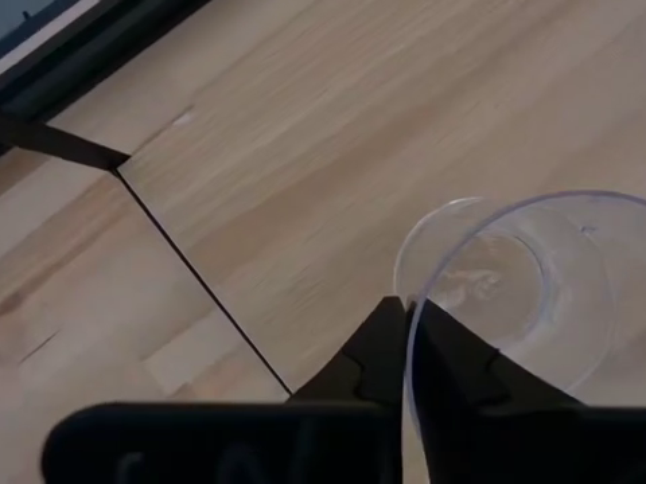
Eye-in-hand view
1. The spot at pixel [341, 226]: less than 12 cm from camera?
nope
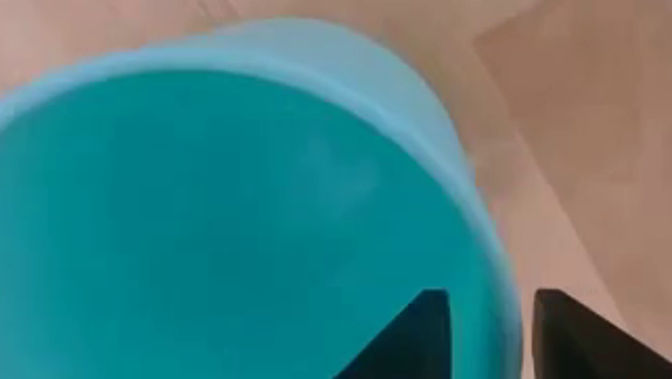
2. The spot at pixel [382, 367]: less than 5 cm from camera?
nope
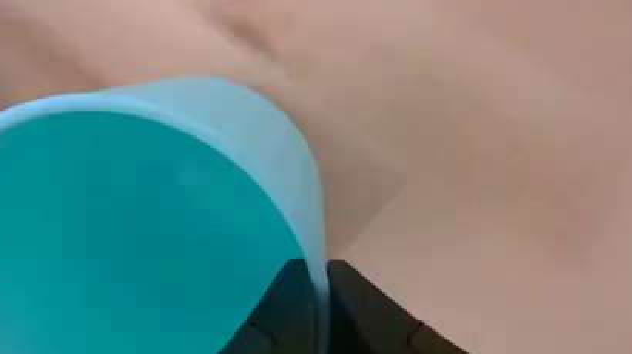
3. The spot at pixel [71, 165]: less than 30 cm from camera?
yep
